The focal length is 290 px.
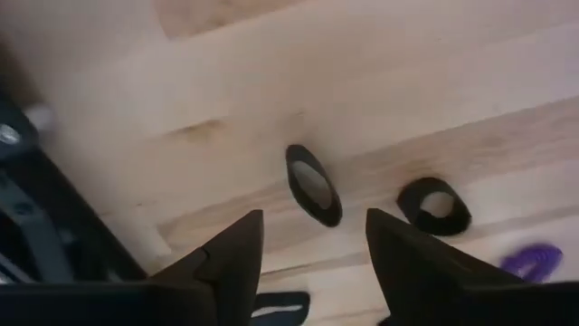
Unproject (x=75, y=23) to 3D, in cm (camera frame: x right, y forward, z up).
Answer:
(-10.1, 13.5, 6.6)

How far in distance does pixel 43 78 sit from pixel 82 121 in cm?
2.6

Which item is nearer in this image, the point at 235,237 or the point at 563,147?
the point at 235,237

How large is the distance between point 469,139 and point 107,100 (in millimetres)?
214

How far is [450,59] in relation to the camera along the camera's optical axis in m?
0.15

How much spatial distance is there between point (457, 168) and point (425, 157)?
0.03 meters

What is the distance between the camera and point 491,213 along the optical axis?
220 millimetres

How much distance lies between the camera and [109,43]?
5.54 inches

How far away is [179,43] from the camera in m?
0.14

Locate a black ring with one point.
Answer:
(313, 184)

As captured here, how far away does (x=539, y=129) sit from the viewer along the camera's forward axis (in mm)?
182

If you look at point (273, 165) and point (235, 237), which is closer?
point (235, 237)

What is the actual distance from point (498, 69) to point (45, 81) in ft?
0.79

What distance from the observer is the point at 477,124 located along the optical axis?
0.18 m

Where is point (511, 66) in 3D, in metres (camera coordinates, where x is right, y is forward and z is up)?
(0.121, 0.159, 0.055)

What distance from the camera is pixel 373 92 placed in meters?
0.16

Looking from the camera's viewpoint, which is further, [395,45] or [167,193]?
[167,193]

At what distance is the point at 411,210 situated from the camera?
19.3 centimetres
